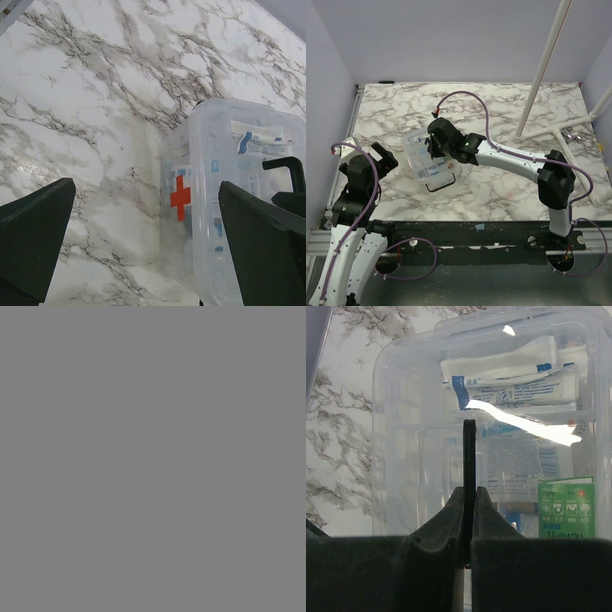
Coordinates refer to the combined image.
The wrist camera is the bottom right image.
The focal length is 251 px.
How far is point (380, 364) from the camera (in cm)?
35.5
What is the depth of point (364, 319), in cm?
36.5
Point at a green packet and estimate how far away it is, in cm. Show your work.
Pixel: (566, 508)
Edges: (538, 507), (594, 506)
Size in the image = sqrt((594 - 538)^2 + (507 - 506)^2) = 56 px
Real size: about 3.2 cm
Depth = focal length * real size / size in the image = 251 * 3.2 / 56 = 14.3 cm
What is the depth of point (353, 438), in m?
0.38
